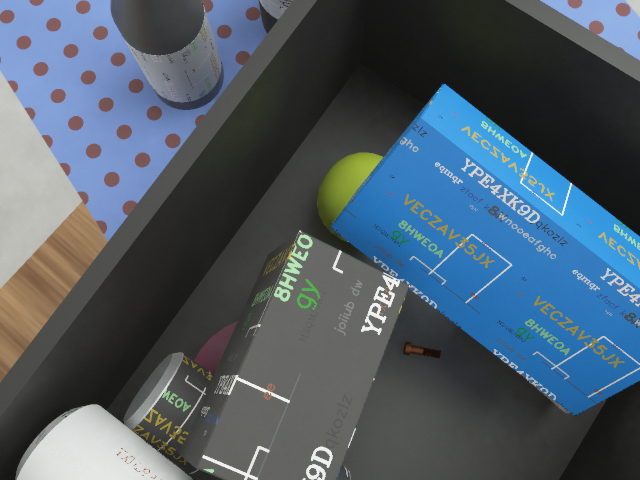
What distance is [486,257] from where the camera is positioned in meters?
0.36

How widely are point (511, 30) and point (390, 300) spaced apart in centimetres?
16.1

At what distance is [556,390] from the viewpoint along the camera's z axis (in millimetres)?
391

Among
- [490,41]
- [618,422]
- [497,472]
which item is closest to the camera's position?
[490,41]

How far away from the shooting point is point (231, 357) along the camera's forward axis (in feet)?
1.20

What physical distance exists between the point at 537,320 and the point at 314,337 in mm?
120

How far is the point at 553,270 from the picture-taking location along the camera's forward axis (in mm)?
347

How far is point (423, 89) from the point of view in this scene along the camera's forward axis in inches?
19.98

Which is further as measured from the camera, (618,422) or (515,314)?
(618,422)

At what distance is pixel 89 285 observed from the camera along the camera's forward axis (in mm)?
333

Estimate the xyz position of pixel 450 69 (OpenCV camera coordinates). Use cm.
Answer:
(8.5, -11.1, 45.8)

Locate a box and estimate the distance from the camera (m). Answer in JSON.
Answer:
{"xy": [505, 251], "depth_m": 0.352}

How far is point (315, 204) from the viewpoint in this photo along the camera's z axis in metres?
0.51

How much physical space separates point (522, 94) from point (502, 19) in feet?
0.22

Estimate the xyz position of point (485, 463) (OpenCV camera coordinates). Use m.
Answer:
(0.112, 0.152, 0.476)

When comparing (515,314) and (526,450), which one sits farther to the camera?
(526,450)

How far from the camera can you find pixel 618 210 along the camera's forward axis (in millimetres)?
485

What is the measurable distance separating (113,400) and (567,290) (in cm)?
31.1
